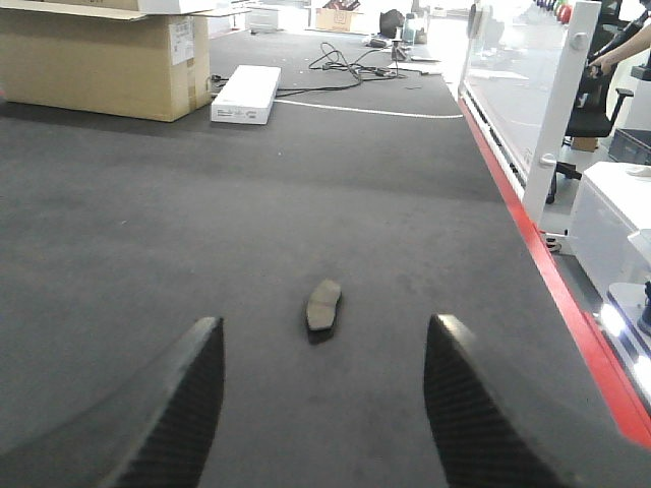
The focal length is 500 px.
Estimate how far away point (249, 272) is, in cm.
64.2
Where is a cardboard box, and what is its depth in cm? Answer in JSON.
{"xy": [143, 68], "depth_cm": 117.2}
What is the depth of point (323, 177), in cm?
96.7
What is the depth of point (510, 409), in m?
0.079
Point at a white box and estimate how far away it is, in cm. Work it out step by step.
Location: (245, 101)
Edge pixels: (220, 92), (274, 96)
Size in pixels = √((274 - 220)² + (96 - 92)²) = 54 px
Real size ≈ 14.3 cm
Depth = focal length × real size / size in pixels = 500 × 14.3 / 54 = 132.4 cm
